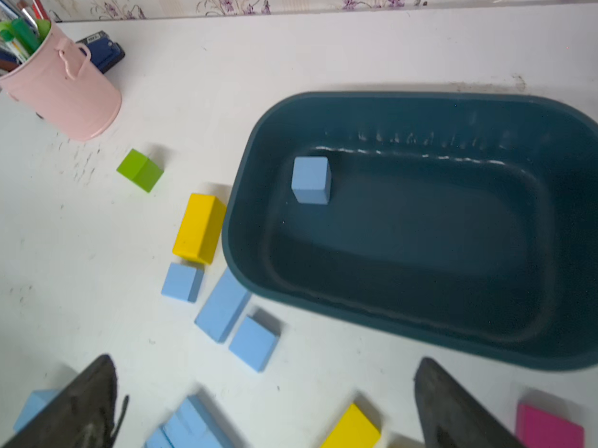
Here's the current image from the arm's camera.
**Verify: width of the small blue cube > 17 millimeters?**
Yep.

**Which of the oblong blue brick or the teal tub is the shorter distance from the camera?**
The teal tub.

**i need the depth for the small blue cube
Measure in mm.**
About 300 millimeters.

